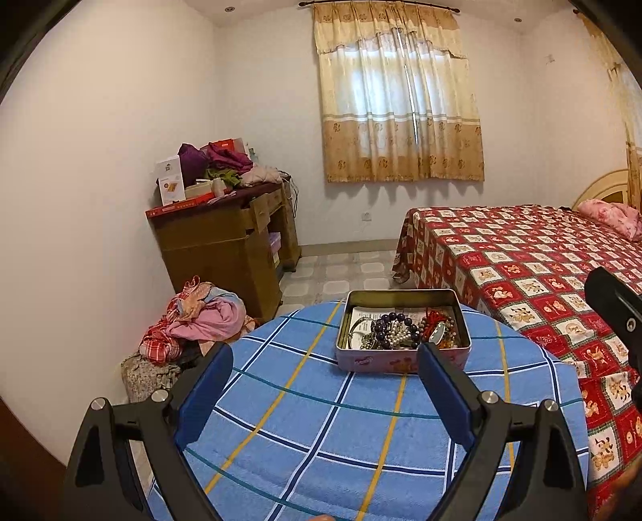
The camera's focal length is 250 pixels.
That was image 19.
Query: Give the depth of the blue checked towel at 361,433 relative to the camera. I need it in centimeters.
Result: The depth is 25.1 centimeters.
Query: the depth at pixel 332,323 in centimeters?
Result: Maybe 45.1 centimeters.
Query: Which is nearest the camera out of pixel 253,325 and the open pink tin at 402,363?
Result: Going with the open pink tin at 402,363.
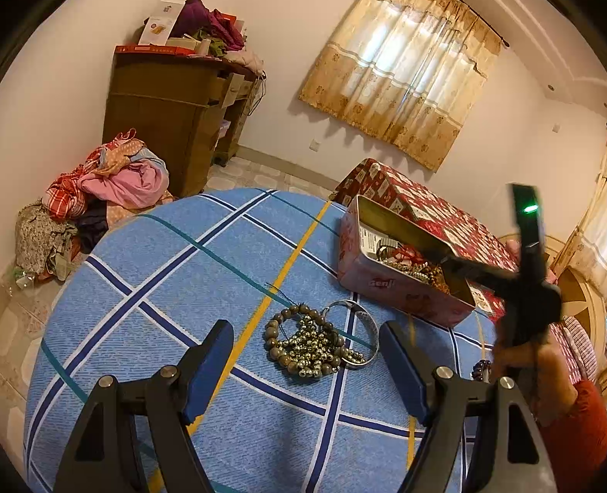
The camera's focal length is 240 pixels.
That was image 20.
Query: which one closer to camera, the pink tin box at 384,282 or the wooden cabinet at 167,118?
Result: Closer: the pink tin box
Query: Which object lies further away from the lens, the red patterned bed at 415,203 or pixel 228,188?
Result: Pixel 228,188 is farther.
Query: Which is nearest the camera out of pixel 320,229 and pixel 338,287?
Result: Pixel 338,287 is closer to the camera.
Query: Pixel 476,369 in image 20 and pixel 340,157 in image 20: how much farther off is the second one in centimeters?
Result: Estimated 188.7 centimeters.
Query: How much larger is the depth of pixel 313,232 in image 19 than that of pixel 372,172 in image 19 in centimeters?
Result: The gap is 34.3 centimeters.
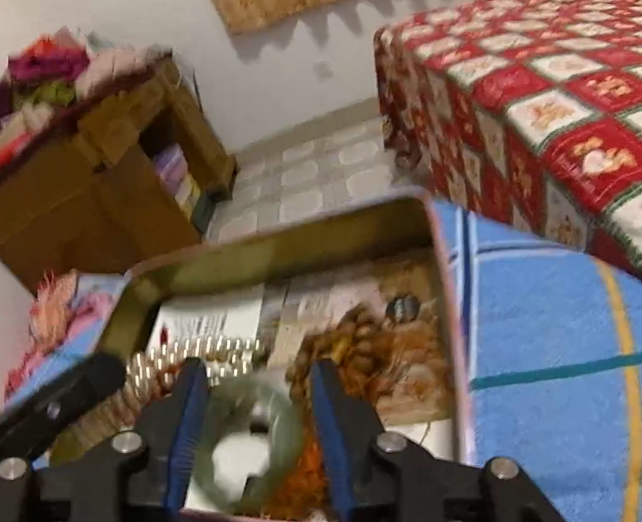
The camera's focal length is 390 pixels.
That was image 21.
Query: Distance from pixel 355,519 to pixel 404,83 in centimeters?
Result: Roughly 98.9 centimeters.
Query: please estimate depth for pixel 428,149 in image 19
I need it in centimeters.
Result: 179.6 centimeters from the camera.
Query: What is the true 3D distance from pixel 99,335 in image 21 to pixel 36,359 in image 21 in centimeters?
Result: About 99.4 centimeters, straight-line.
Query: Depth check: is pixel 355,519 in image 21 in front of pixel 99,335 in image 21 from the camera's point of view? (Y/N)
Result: Y
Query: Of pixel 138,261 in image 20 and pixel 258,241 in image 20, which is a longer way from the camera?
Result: Looks like pixel 258,241 in image 20.
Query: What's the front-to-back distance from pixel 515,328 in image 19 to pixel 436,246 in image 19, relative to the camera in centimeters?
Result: The gap is 49.6 centimeters.
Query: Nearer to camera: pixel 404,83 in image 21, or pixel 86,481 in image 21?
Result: Pixel 86,481 in image 21 is closest.
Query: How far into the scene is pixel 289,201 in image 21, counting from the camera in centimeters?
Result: 165.1 centimeters.
